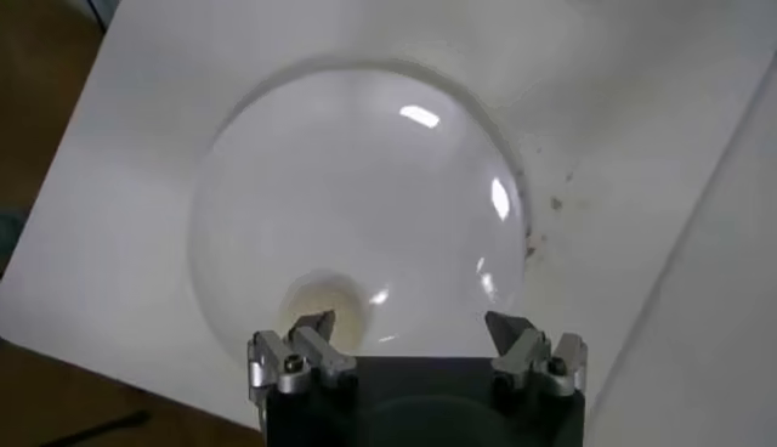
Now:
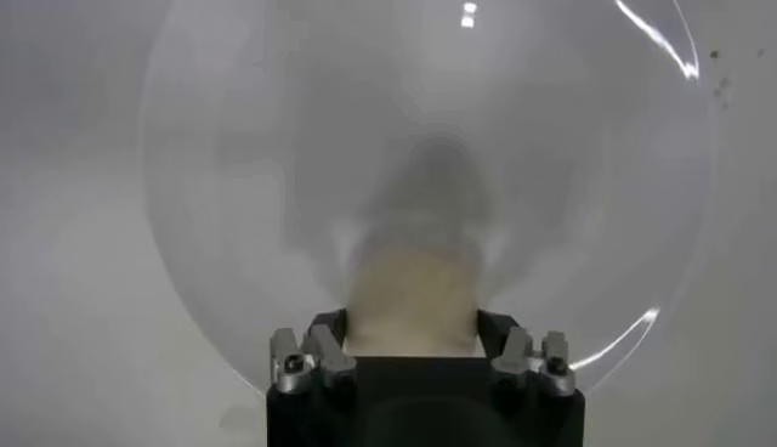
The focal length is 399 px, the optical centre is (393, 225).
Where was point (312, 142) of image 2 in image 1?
[296, 208]
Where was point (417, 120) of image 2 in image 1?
[361, 217]
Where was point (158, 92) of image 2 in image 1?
[215, 153]
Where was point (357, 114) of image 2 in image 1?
[328, 202]
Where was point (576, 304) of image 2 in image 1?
[416, 351]
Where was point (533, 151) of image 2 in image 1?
[422, 257]
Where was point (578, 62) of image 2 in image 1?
[465, 217]
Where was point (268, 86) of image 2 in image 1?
[281, 168]
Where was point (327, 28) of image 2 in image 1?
[328, 147]
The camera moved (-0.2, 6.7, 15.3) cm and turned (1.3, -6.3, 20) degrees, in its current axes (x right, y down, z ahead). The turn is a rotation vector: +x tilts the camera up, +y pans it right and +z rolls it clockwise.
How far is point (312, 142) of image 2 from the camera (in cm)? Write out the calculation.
Same point in image 1: (296, 208)
Lens distortion: small
With the camera's turn undone = (296, 208) rotated by (-1.3, 6.3, -20) degrees = (342, 243)
Shift in y = 243 - 142 = 101 px
Pixels from centre = 243 - 225 = 18 px
Depth = (focal length * move down - pixels from centre * move ahead) / shift = (399 * 6.7 - 18 * 15.3) / 101 = (2673.3 - 275.4) / 101 = 2397.9 / 101 = 23.7 cm
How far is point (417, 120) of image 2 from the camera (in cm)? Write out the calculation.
Same point in image 1: (361, 217)
Lens distortion: small
With the camera's turn undone = (361, 217) rotated by (-1.3, 6.3, -20) degrees = (405, 230)
Shift in y = 230 - 120 = 110 px
Pixels from centre = 230 - 225 = 5 px
Depth = (focal length * move down - pixels from centre * move ahead) / shift = (399 * 6.7 - 5 * 15.3) / 110 = (2673.3 - 76.5) / 110 = 2596.8 / 110 = 23.6 cm
